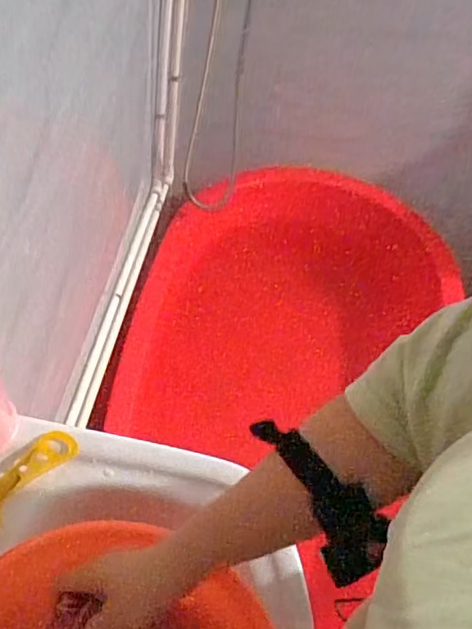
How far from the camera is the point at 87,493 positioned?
1.649 feet

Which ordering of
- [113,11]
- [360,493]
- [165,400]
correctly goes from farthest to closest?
[165,400], [113,11], [360,493]

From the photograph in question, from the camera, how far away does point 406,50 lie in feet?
5.19

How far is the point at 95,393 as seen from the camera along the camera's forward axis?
1259 mm

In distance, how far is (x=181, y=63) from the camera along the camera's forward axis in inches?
58.37

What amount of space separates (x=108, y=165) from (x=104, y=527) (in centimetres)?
110.4

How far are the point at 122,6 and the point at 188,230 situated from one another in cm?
52.2

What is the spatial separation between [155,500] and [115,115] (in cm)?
106.8

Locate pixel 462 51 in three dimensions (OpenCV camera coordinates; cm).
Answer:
(47.5, -53.2, 155.9)

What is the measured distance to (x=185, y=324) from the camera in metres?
1.49

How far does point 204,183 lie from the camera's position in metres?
1.70

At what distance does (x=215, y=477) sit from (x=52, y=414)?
2.275 ft

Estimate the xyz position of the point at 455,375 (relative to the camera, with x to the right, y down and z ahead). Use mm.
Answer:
(116, 38, 330)

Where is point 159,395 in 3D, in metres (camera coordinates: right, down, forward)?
(-0.190, 0.205, 1.366)

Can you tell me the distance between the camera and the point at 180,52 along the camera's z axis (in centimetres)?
146.1

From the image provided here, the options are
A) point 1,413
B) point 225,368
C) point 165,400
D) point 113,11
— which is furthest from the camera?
point 225,368

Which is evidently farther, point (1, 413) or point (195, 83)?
point (195, 83)

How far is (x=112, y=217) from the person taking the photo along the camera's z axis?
145.4 cm

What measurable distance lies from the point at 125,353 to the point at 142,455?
842mm

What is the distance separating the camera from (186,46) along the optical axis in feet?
4.80

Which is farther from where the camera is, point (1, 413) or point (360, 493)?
point (1, 413)

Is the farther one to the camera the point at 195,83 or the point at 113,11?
the point at 195,83

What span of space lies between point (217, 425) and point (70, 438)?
0.92 m
